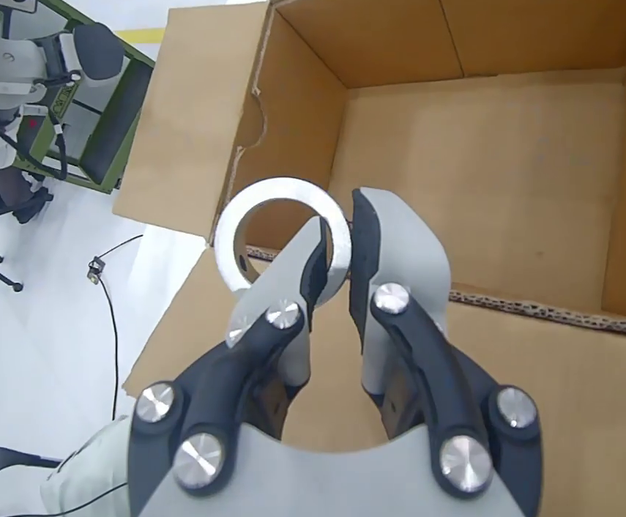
Question: What's the distance from my viewpoint to the empty open box @ <474, 34>, in cm? Roughly is fine.
Answer: The empty open box @ <474, 34> sits about 27 cm away.

Question: Is the spot at <345, 340> further away from the camera than the spot at <173, 58>? Return a boolean.
Answer: False

Question: For the log: distance between the empty open box @ <474, 34> and the spot at <113, 441>, in cm? Roughly is fine.
Answer: About 91 cm.

Question: Measure how far the spot at <572, 168> and the spot at <339, 201> are from each other. Give it in cm. Roughly is fine.
Answer: Around 24 cm, point to point.

